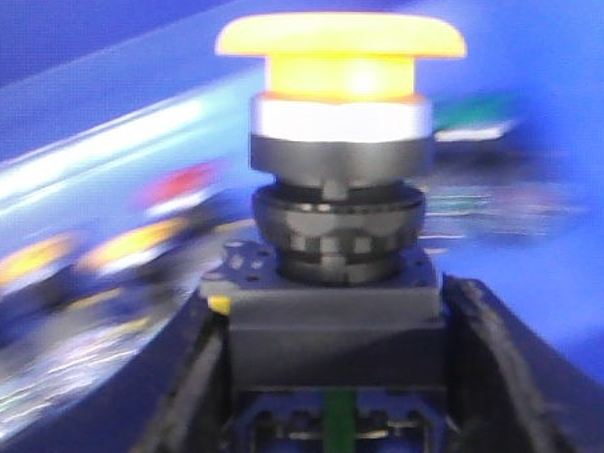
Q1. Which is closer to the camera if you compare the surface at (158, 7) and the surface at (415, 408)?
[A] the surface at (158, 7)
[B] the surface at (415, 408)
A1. B

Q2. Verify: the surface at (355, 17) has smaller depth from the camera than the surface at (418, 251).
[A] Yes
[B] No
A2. A

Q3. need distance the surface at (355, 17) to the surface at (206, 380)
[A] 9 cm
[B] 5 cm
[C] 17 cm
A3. B

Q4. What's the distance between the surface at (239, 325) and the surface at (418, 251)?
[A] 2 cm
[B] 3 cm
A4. B

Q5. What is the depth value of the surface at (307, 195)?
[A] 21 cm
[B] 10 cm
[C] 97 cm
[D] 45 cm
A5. B

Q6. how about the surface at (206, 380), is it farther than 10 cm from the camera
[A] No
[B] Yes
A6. A

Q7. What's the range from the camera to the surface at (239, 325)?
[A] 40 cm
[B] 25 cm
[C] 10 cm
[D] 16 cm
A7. C

